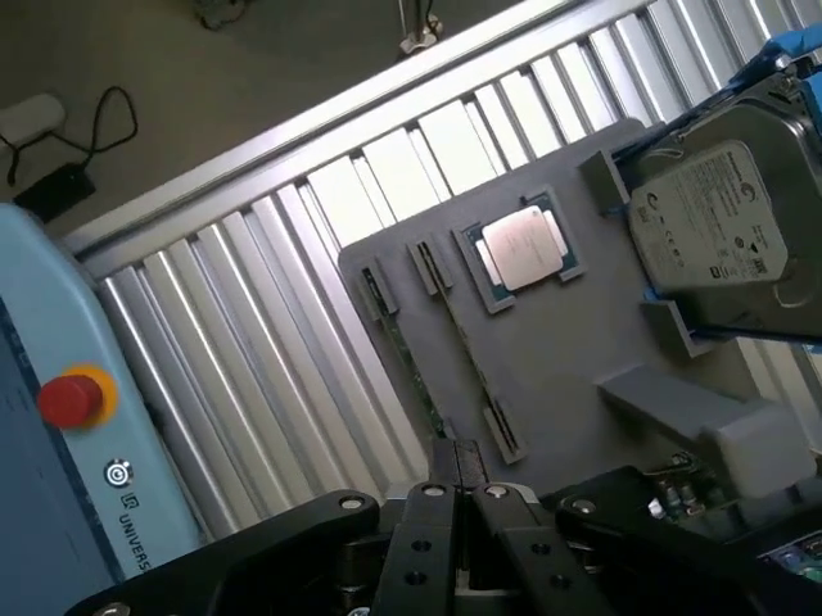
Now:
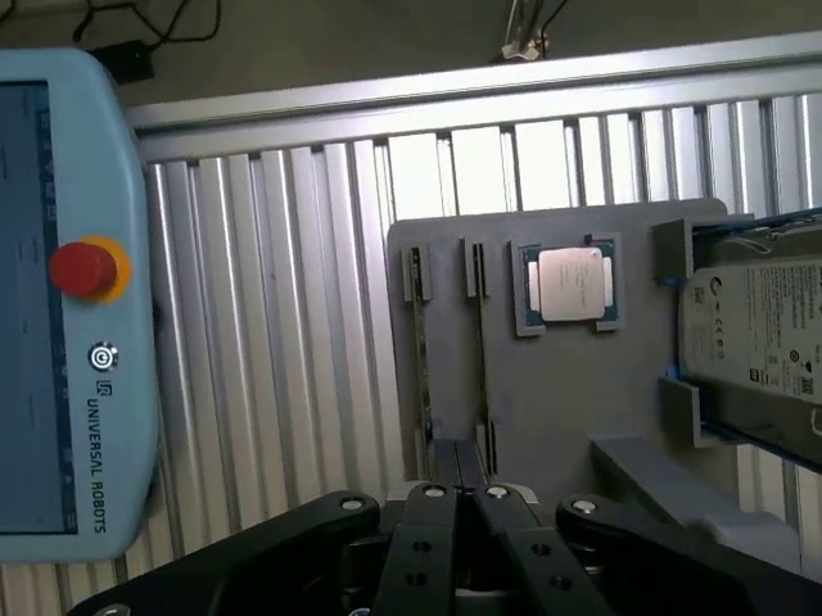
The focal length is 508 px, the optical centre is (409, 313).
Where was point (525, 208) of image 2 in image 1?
[456, 193]
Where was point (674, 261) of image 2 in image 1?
[609, 191]
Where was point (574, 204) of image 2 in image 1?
[500, 172]
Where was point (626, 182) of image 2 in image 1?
[541, 133]
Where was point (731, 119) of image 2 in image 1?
[616, 39]
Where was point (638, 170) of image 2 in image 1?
[548, 117]
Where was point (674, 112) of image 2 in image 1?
[561, 52]
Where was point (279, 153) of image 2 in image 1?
[213, 227]
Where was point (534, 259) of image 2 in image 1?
[480, 238]
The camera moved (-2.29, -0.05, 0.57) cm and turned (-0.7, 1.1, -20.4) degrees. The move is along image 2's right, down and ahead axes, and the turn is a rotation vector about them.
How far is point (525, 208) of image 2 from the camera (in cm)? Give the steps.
In image 1: (456, 193)
Lens distortion: small
Without the rotation = (456, 193) rotated by (0.7, -1.1, 20.4) degrees = (486, 209)
Parallax in x = 486 - 525 = -39 px
Pixels from centre = 486 - 409 = 77 px
Depth = (focal length * move right - pixels from centre * move ahead) / parallax = (508 * (-2.29) - 77 * 0.57) / (-39) = (-1163.32 - 43.89) / (-39) = -1207.21 / (-39) = 31.0 cm
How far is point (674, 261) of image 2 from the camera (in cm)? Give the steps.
In image 1: (609, 191)
Lens distortion: small
Without the rotation = (609, 191) rotated by (0.7, -1.1, 20.4) degrees = (629, 261)
Parallax in x = 629 - 674 = -45 px
Pixels from centre = 629 - 409 = 220 px
Depth = (focal length * move right - pixels from centre * move ahead) / parallax = (508 * (-2.29) - 220 * 0.57) / (-45) = (-1163.32 - 125.4) / (-45) = -1288.72 / (-45) = 28.6 cm
